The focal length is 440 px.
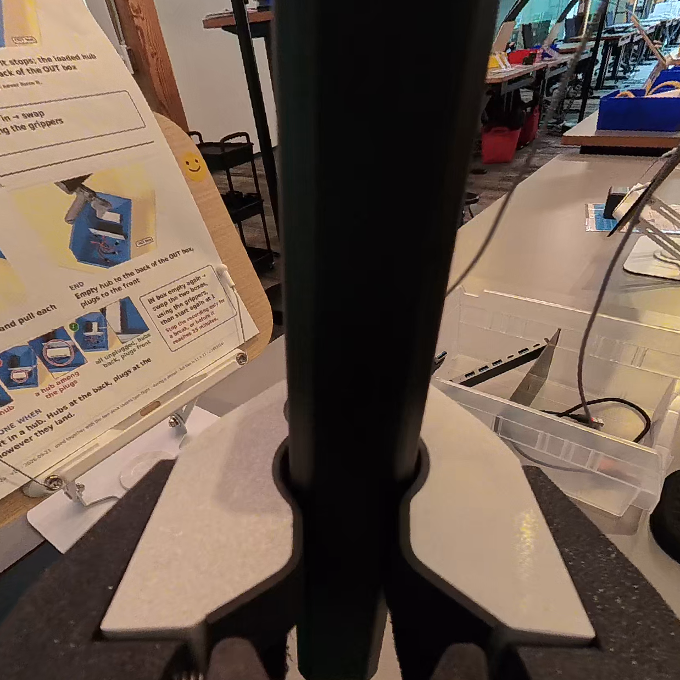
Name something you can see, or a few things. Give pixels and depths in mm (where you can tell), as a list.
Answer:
- black USB hub (368, 170): 56 mm
- dark strip-shaped hub (494, 367): 557 mm
- black cable (628, 403)
- clear bin (568, 445)

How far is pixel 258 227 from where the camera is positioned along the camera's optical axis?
3.72 meters

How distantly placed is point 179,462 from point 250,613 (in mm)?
39

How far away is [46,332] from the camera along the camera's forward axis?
1.129ft

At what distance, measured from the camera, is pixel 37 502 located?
12.70 inches

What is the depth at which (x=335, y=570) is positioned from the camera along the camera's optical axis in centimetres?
8.4

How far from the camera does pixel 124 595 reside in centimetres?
6.1

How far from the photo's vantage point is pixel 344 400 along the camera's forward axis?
0.07 meters

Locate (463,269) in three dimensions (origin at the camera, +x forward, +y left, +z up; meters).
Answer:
(0.994, -0.268, 0.138)

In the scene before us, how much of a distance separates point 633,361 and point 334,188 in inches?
22.86

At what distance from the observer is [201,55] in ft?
16.84

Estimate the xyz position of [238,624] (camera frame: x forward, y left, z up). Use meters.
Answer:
(0.060, 0.015, -0.043)

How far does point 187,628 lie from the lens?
0.186ft
